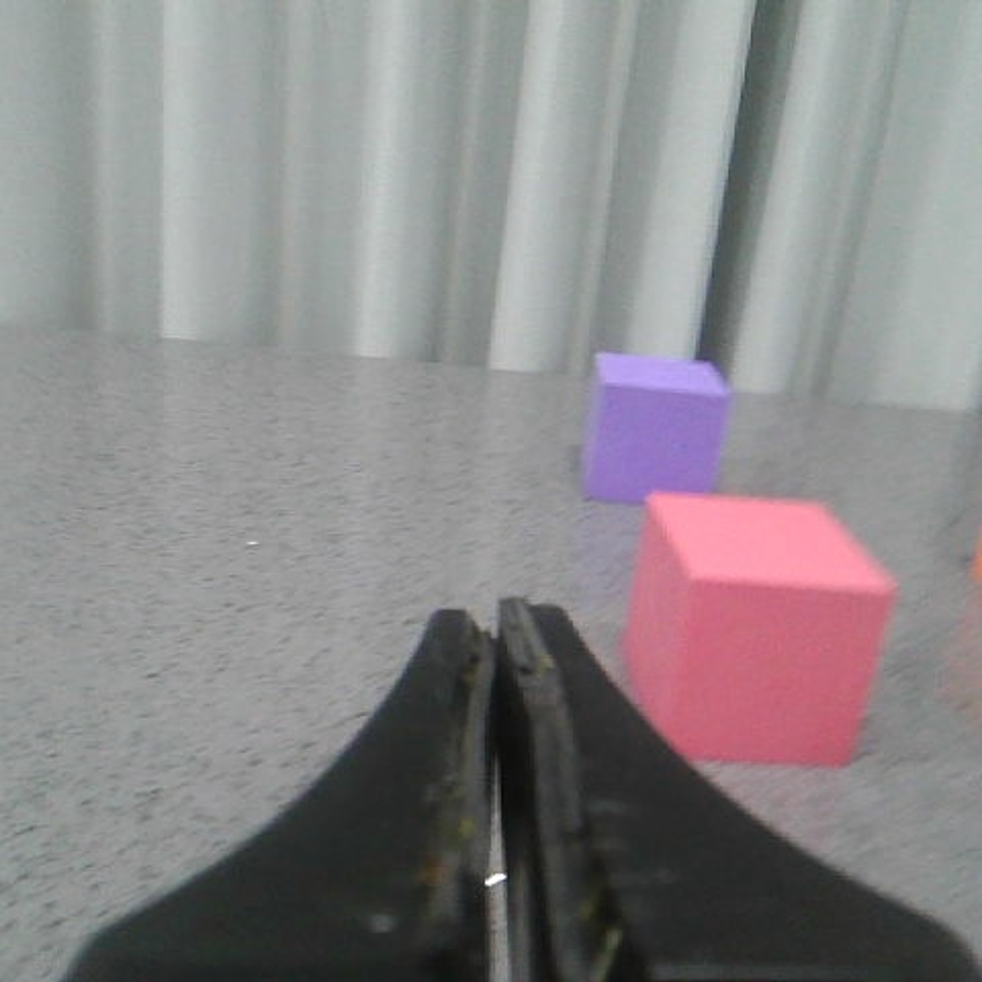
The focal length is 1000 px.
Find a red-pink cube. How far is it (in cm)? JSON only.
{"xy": [762, 608], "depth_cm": 29.0}
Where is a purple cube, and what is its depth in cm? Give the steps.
Position in the image: (657, 428)
Endpoints: (591, 424), (723, 438)
Apparent span = √((723 − 591)² + (438 − 424)²) = 133 px
True span ≈ 6.4 cm
Distance = focal length × true span ÷ apparent span = 1000 × 6.4 ÷ 133 = 48.1 cm
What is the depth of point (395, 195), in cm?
68.9
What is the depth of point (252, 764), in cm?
28.4
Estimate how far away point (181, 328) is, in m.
0.710
